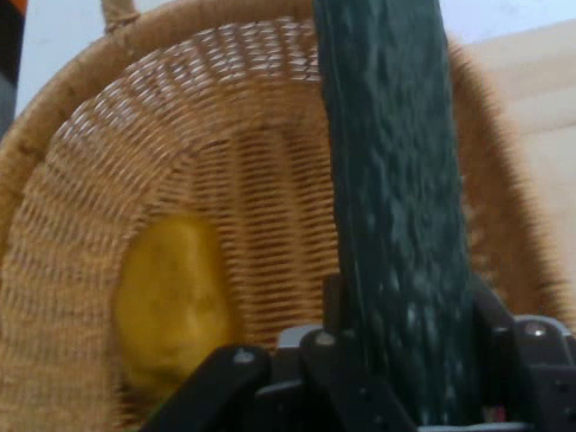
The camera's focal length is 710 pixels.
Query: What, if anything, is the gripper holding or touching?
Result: The gripper is holding a long dark green object that looks like a cucumber.
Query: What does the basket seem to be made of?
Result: Woven wicker or rattan
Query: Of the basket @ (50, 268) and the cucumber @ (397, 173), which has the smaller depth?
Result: The cucumber
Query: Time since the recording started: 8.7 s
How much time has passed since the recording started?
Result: 8.7 seconds
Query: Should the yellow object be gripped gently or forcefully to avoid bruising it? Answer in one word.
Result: Gently
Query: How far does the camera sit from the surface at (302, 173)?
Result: 38.5cm
